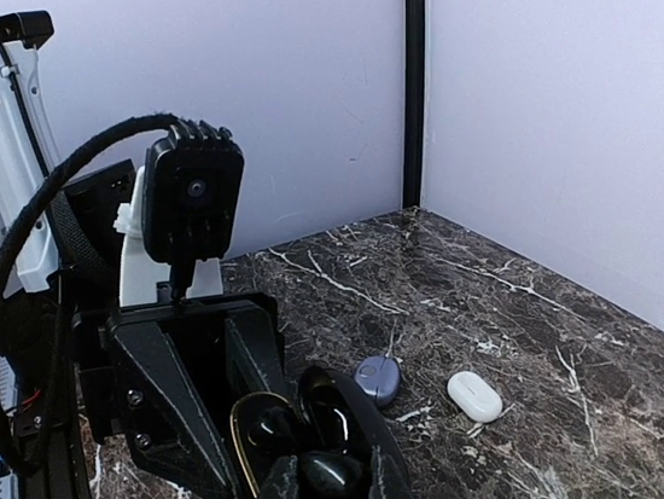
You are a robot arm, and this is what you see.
Depth to the point at (138, 109), please. Answer: It's 56.0 centimeters away.
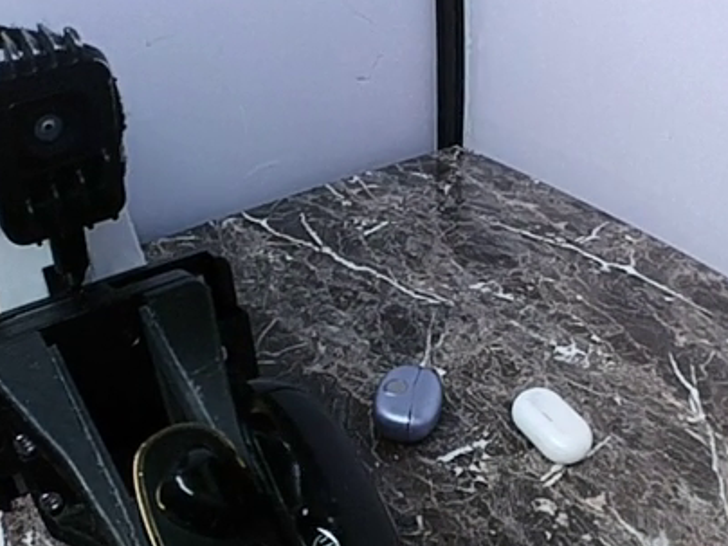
Depth to the point at (208, 29), please. Answer: It's 64.8 centimeters away.
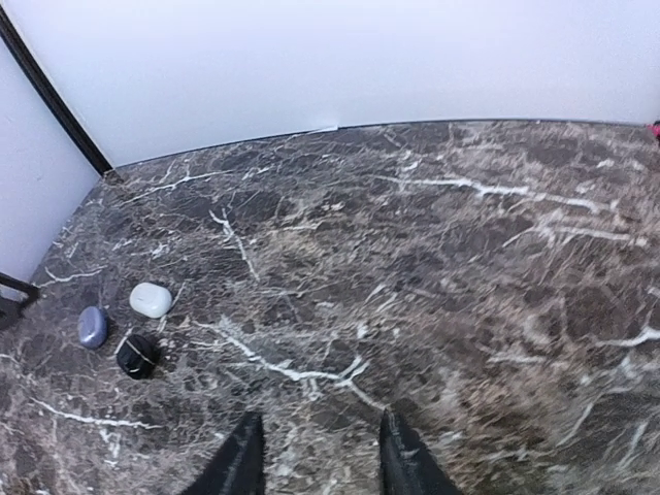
Depth to the point at (356, 253), please. Answer: It's 36.2 centimeters away.
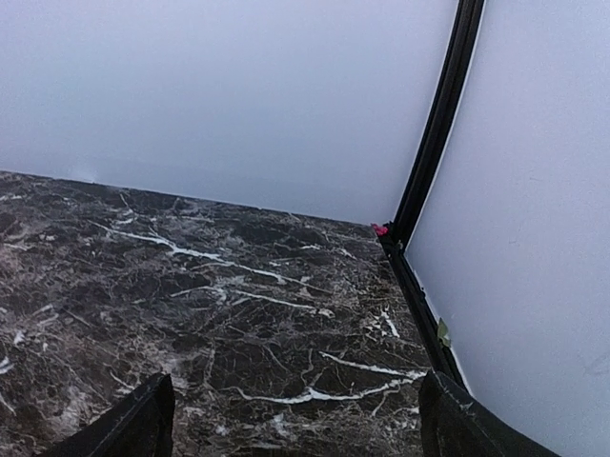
Depth to the point at (246, 114), please. Answer: It's 47.4 centimeters away.
